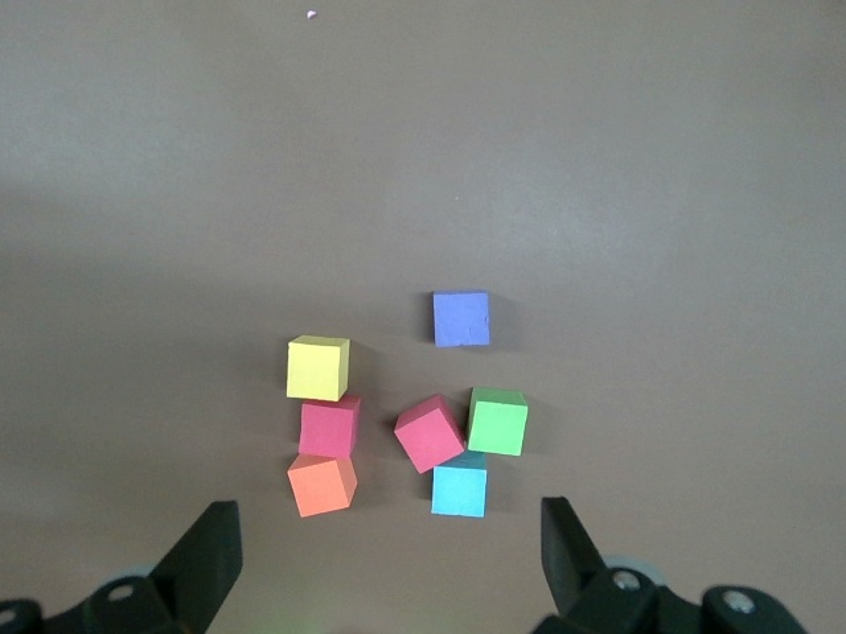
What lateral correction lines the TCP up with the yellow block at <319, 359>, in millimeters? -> I'd say 104 mm to the left.
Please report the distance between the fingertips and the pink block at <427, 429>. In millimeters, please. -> That's about 419 mm.
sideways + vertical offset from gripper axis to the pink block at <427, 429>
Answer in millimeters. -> Move 17 mm to the right and 113 mm down.
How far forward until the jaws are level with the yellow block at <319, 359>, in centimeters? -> It's 40.7 cm.
